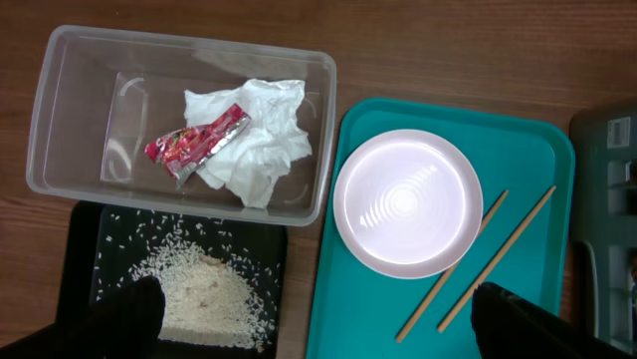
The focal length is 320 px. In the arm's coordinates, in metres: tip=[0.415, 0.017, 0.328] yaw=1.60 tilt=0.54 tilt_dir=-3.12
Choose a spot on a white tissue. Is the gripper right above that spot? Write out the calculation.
White tissue: at (251, 163)
Where the gripper would land: (317, 227)
Error right in the picture ≈ -0.085 m
Error up in the picture ≈ 0.083 m
Picture right, in the arm's axes = (cos(yaw), sin(yaw)) = (cos(1.60), sin(1.60)) = (-0.029, 1.000)
Picture up, in the arm's axes = (-sin(yaw), cos(yaw)) = (-1.000, -0.029)
Move = error right × picture right + error up × picture up = -0.085 × (-0.029, 1.000) + 0.083 × (-1.000, -0.029) = (-0.081, -0.087) m
Target = tip + move = (0.415, 0.017) + (-0.081, -0.087) = (0.334, -0.070) m
Length of the move = √((-0.081)² + (-0.087)²) = 0.119 m
Lined up (within 0.02 m)? 0.119 ≥ 0.02, so no
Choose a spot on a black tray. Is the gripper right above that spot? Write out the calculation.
Black tray: at (262, 238)
Where the gripper would land: (317, 227)
Error right in the picture ≈ -0.072 m
Error up in the picture ≈ -0.015 m
Picture right, in the arm's axes = (cos(yaw), sin(yaw)) = (cos(1.60), sin(1.60)) = (-0.029, 1.000)
Picture up, in the arm's axes = (-sin(yaw), cos(yaw)) = (-1.000, -0.029)
Move = error right × picture right + error up × picture up = -0.072 × (-0.029, 1.000) + (-0.015) × (-1.000, -0.029) = (0.017, -0.072) m
Target = tip + move = (0.415, 0.017) + (0.017, -0.072) = (0.432, -0.055) m
Length of the move = √(0.017² + (-0.072)²) = 0.074 m
Lined up (within 0.02 m)? 0.074 ≥ 0.02, so no
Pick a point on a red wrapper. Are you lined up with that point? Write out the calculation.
Red wrapper: at (182, 150)
Where the gripper would land: (317, 227)
Error right in the picture ≈ -0.169 m
Error up in the picture ≈ 0.097 m
Picture right, in the arm's axes = (cos(yaw), sin(yaw)) = (cos(1.60), sin(1.60)) = (-0.029, 1.000)
Picture up, in the arm's axes = (-sin(yaw), cos(yaw)) = (-1.000, -0.029)
Move = error right × picture right + error up × picture up = -0.169 × (-0.029, 1.000) + 0.097 × (-1.000, -0.029) = (-0.092, -0.172) m
Target = tip + move = (0.415, 0.017) + (-0.092, -0.172) = (0.323, -0.155) m
Length of the move = √((-0.092)² + (-0.172)²) = 0.195 m
Lined up (within 0.02 m)? 0.195 ≥ 0.02, so no
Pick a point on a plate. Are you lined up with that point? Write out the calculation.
Plate: at (408, 192)
Where the gripper would land: (317, 227)
Error right in the picture ≈ 0.118 m
Error up in the picture ≈ 0.046 m
Picture right, in the arm's axes = (cos(yaw), sin(yaw)) = (cos(1.60), sin(1.60)) = (-0.029, 1.000)
Picture up, in the arm's axes = (-sin(yaw), cos(yaw)) = (-1.000, -0.029)
Move = error right × picture right + error up × picture up = 0.118 × (-0.029, 1.000) + 0.046 × (-1.000, -0.029) = (-0.049, 0.117) m
Target = tip + move = (0.415, 0.017) + (-0.049, 0.117) = (0.366, 0.134) m
Length of the move = √((-0.049)² + 0.117²) = 0.127 m
Lined up (within 0.02 m)? 0.127 ≥ 0.02, so no
